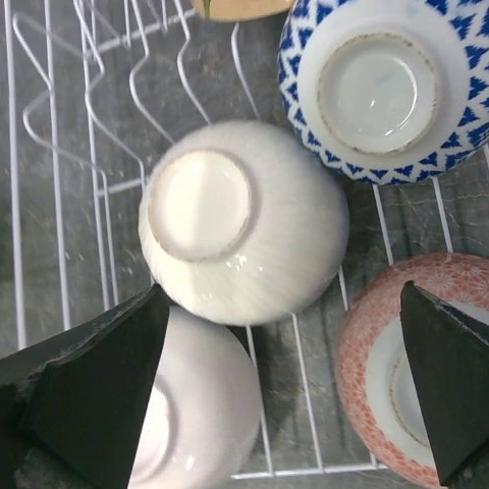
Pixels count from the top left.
1. Where would you grab the pink bowl at 365,346, its right or left side, to pull it in toward the middle of the image?
Left
2. Of right or left, which half of the picture contains the part of the blue bowl at 402,87?
Right
